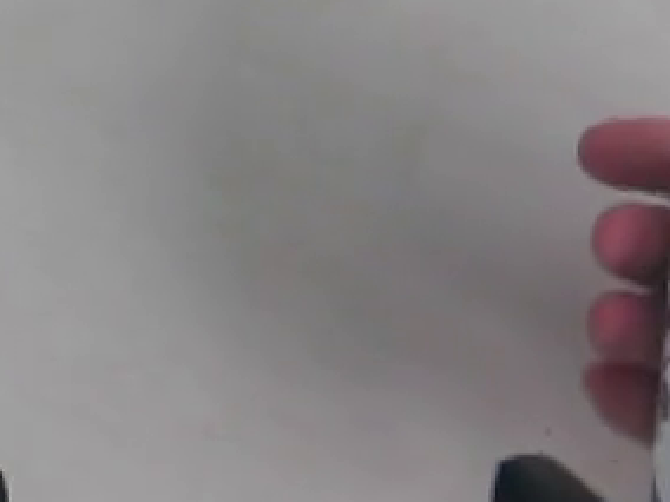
**Range to the point at x=633, y=10 (centimeters)?**
41.1 cm or so.

**Please compute the straight-line distance between the point at x=529, y=210 and the point at x=128, y=368. Measure in centimeters.**
It comes to 15.2 cm.

**the depth at the point at x=487, y=55 (centimeters)?**
That's 41.6 cm.

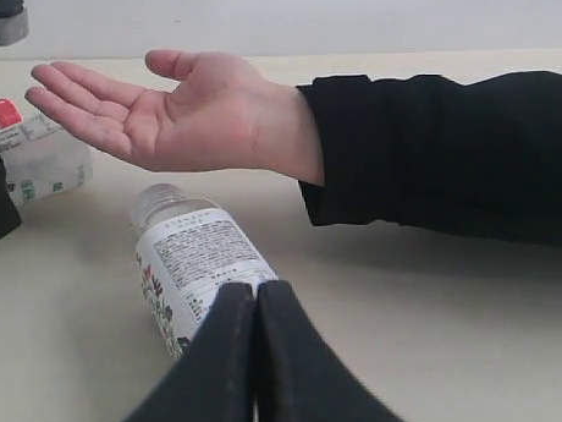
**Range to the point at x=376, y=110 (centimeters)?**
33.7 cm or so.

**Please compute the straight-line distance between the point at x=376, y=110 and the point at x=381, y=398. Measure in centimeters.**
It comes to 15.4 cm.

**the depth at the point at x=373, y=29 (centimeters)?**
That's 67.2 cm.

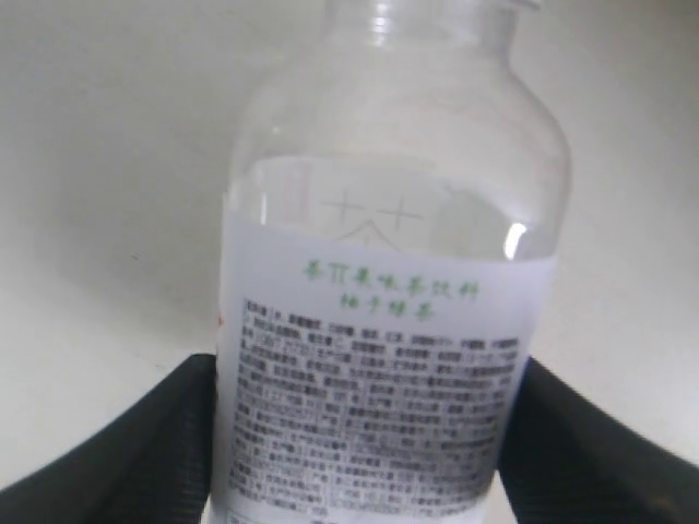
**Range to the point at x=625, y=413 (centimeters)?**
20.9 cm or so.

**Please compute the straight-line distance between the point at x=44, y=217 and the point at x=260, y=56. Measure in centimeters.**
It comes to 10.3 cm.

**the depth at the point at x=260, y=56 (centimeters)?**
That's 17.3 cm.

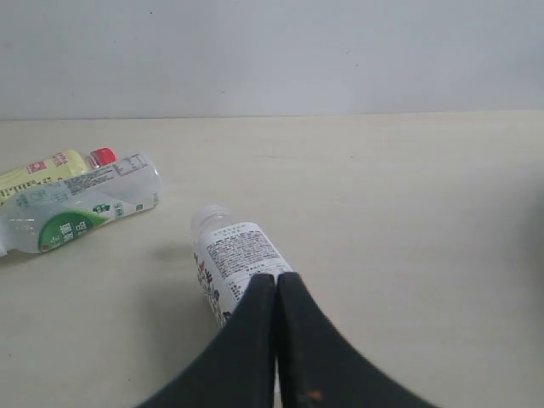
**Range to the point at x=209, y=258 (centimeters)?**
32.2 cm or so.

**Please compute the straight-line distance between the point at x=142, y=143 and the point at x=245, y=144. Measure in centimeters.**
It comes to 15.2 cm.

**the depth at the point at x=245, y=144 (centimeters)?**
That's 61.2 cm.

